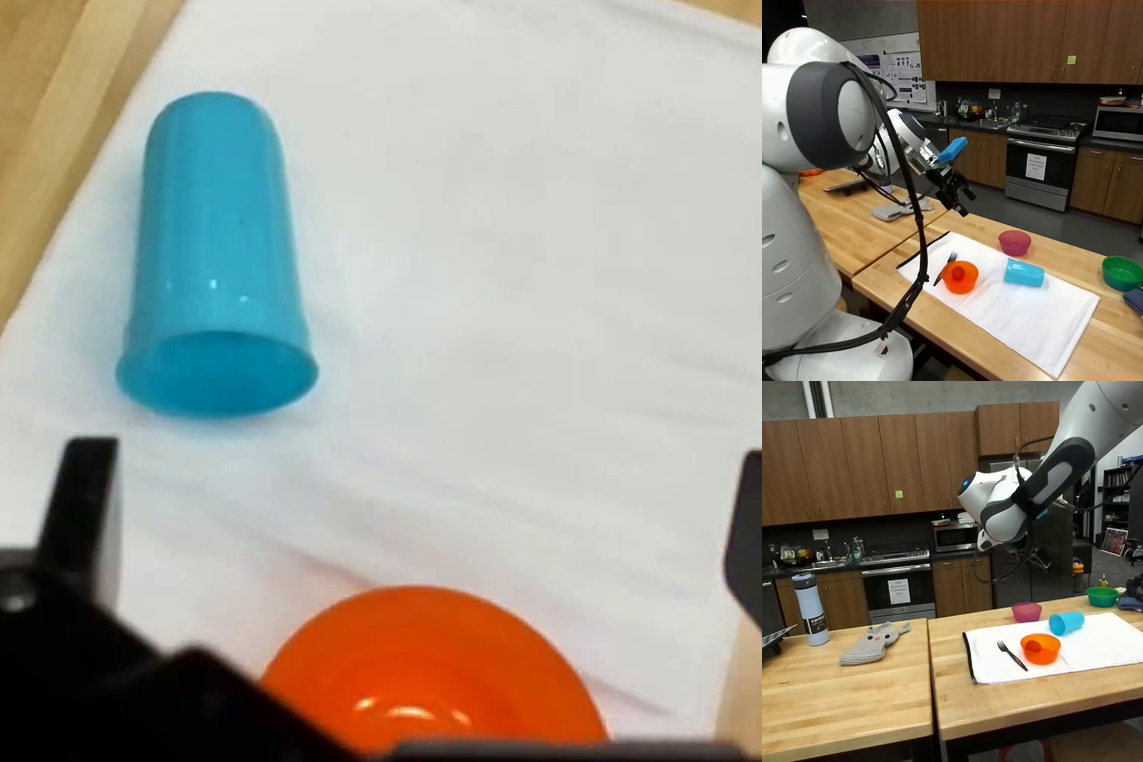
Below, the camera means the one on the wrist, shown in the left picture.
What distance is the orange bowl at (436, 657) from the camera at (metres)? I'd say 0.39 metres.
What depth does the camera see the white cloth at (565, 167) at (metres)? It's roughly 0.50 metres from the lens.
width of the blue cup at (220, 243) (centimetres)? roughly 6 centimetres
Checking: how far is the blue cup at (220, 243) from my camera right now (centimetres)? The depth is 42 centimetres.
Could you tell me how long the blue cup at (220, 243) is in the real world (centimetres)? Looks like 13 centimetres.
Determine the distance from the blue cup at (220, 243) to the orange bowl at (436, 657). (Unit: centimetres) roughly 17 centimetres
